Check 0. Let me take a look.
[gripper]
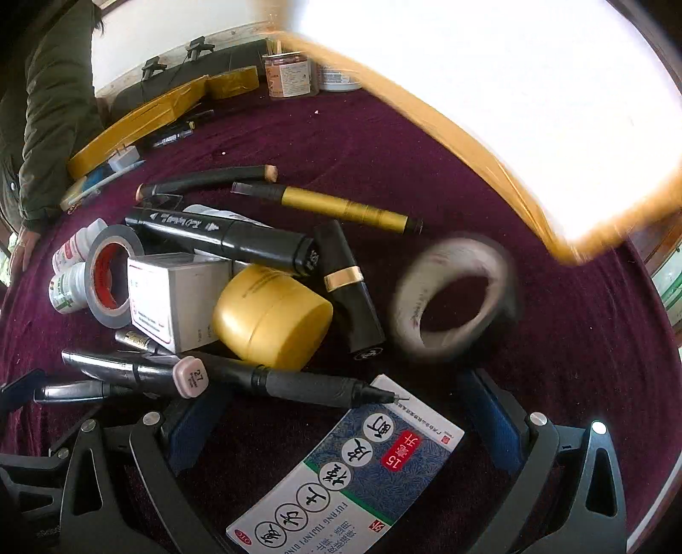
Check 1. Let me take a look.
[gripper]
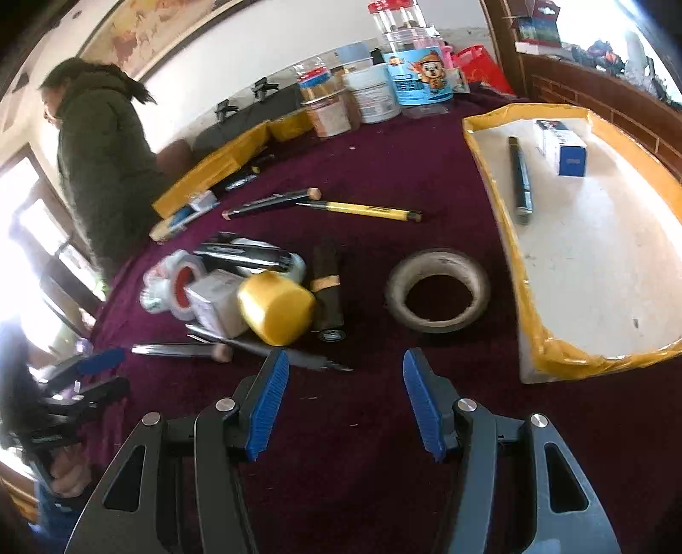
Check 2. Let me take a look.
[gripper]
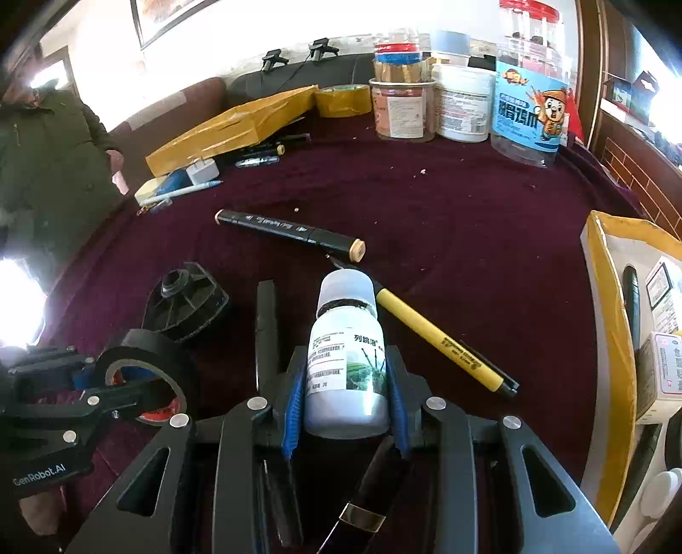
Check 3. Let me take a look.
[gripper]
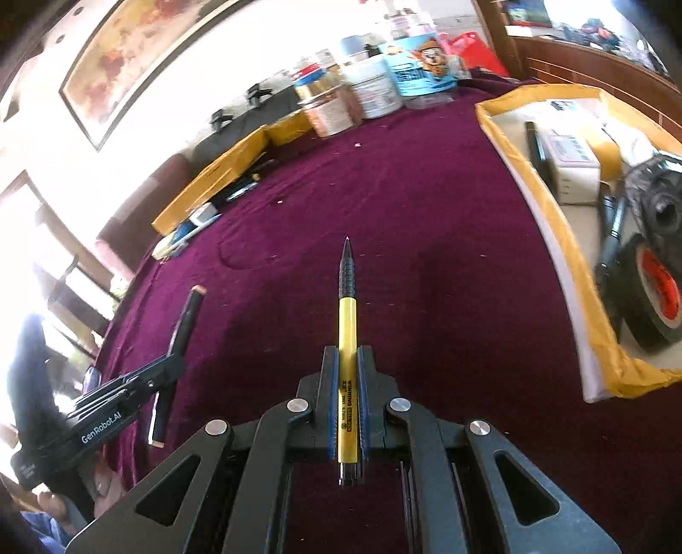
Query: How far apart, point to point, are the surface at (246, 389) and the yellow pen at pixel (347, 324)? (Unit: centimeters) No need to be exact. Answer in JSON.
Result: {"estimate_cm": 9}
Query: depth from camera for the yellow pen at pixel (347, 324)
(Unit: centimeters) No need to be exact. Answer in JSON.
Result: {"estimate_cm": 12}
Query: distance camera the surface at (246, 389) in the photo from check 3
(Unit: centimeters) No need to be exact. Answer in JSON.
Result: {"estimate_cm": 16}
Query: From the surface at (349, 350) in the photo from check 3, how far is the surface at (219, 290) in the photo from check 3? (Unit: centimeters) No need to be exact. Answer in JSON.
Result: {"estimate_cm": 18}
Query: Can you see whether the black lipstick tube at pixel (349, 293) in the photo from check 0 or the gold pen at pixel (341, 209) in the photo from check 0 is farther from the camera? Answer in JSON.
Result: {"estimate": "gold pen"}
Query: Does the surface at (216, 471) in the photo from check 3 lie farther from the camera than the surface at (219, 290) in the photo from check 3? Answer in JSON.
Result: {"estimate": false}
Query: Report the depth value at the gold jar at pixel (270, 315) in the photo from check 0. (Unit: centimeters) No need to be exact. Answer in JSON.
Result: {"estimate_cm": 9}
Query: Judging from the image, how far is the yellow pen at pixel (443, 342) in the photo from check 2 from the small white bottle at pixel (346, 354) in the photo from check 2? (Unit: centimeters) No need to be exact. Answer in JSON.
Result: {"estimate_cm": 6}
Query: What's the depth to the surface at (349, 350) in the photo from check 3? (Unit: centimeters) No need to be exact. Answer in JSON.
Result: {"estimate_cm": 11}
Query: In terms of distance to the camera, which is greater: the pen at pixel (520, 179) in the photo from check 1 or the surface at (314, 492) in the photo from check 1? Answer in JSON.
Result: {"estimate": "pen at pixel (520, 179) in the photo from check 1"}
